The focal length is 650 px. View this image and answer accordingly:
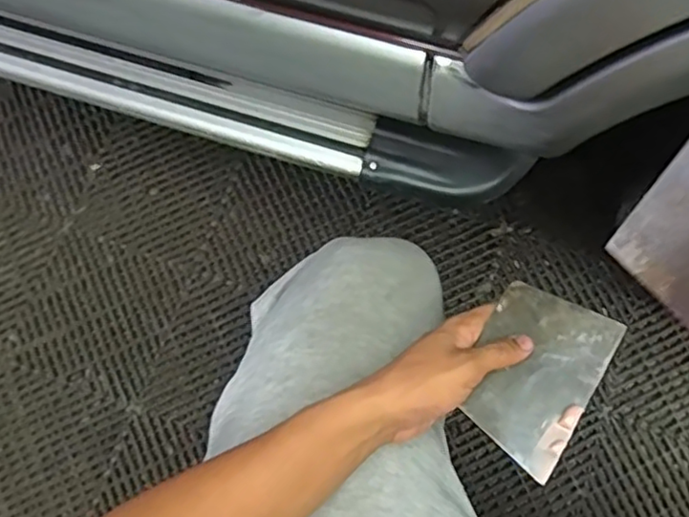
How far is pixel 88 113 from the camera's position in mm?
1020

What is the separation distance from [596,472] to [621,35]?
659 millimetres

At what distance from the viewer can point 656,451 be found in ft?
2.689

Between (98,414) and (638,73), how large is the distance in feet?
2.668

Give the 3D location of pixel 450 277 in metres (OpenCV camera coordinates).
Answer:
(0.152, 0.027, 0.909)

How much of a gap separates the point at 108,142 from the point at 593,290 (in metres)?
0.744

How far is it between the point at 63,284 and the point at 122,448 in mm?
249

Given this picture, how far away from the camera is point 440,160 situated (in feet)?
2.073

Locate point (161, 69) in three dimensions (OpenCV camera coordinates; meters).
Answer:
(-0.191, -0.200, 0.713)

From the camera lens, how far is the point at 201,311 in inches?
36.70

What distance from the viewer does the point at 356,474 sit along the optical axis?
1.654ft

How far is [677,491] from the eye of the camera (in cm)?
80.4

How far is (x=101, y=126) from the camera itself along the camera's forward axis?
3.344 ft

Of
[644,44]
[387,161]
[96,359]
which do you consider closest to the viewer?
[644,44]

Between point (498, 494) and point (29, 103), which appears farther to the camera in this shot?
point (29, 103)

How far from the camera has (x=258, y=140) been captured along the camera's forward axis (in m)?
0.681

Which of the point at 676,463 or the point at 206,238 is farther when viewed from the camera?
the point at 206,238

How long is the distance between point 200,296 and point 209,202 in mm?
140

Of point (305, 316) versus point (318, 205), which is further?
point (318, 205)

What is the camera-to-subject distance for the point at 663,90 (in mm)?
353

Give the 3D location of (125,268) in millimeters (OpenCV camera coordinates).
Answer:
(-308, 14, 958)

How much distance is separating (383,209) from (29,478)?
59.8 centimetres

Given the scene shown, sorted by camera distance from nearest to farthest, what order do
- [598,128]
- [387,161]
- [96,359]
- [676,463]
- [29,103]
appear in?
[598,128]
[387,161]
[676,463]
[96,359]
[29,103]
